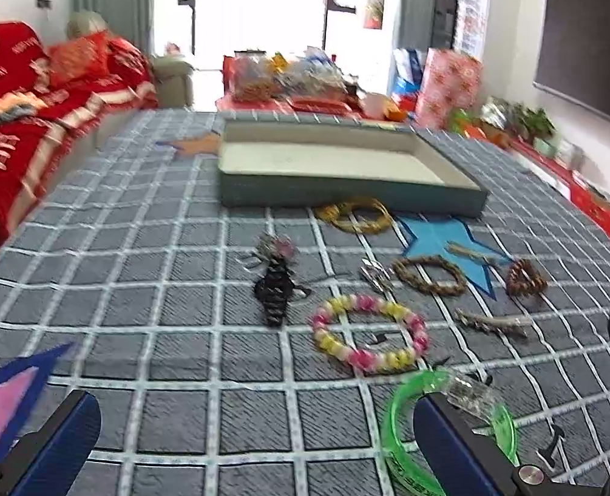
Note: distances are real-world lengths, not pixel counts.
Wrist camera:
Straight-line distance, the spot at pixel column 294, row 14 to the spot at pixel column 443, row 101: 105.0 inches.
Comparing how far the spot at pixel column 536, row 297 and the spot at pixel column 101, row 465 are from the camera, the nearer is the spot at pixel column 101, row 465.
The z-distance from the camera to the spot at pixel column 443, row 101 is 102.2 inches.
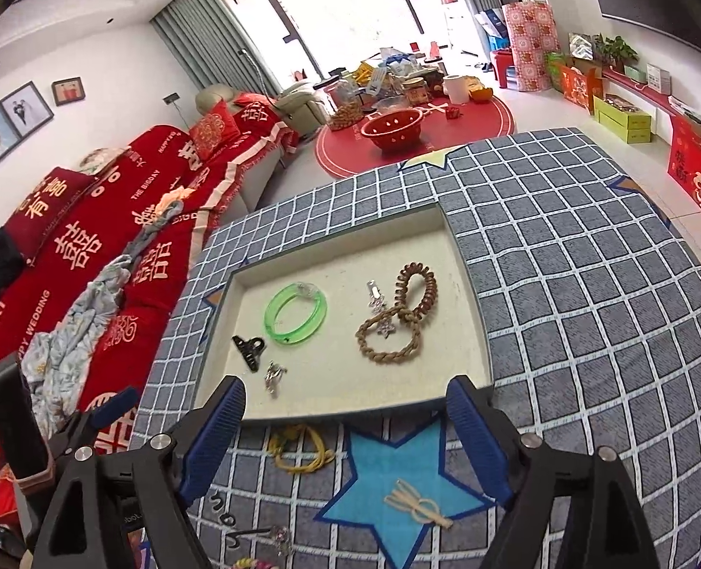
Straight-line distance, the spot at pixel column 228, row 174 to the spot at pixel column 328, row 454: 61.1 inches.
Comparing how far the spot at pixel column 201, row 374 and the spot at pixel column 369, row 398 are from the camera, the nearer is the spot at pixel column 369, row 398.
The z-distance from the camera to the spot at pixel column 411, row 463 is 7.5 inches.
